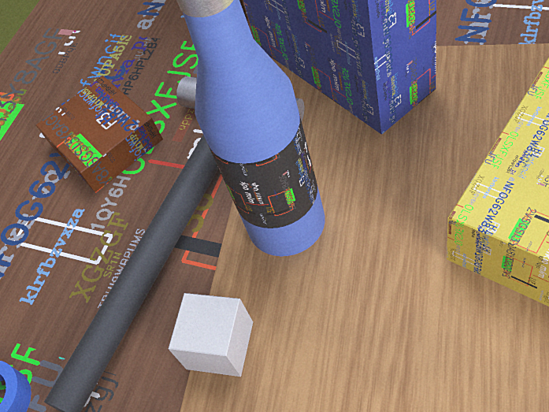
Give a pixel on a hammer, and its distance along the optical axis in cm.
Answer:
[137, 273], 47.5 cm

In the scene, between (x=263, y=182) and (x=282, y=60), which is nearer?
(x=263, y=182)

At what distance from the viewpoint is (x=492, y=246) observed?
0.410 metres

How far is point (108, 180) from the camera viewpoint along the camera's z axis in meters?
0.558

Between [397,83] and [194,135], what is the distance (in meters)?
0.179

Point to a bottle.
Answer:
[249,117]

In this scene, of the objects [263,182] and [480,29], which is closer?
[263,182]

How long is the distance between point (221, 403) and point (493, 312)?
0.187 meters

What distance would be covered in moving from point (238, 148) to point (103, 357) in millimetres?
181

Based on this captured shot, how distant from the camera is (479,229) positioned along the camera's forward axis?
1.331 feet

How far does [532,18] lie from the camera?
56.8 cm

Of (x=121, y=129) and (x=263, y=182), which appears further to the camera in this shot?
(x=121, y=129)

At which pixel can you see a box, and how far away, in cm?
(100, 132), 55.3 cm

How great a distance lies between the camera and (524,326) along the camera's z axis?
42.4 centimetres

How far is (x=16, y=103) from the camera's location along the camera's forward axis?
25.28 inches

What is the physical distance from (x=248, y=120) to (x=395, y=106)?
0.189 meters

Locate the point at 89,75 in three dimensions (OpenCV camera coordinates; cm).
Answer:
(-18.1, -12.8, 64.3)

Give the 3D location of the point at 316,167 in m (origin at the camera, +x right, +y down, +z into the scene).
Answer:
(0.033, -0.031, 0.526)

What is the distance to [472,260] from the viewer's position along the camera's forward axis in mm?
439

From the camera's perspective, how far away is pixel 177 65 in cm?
62.5
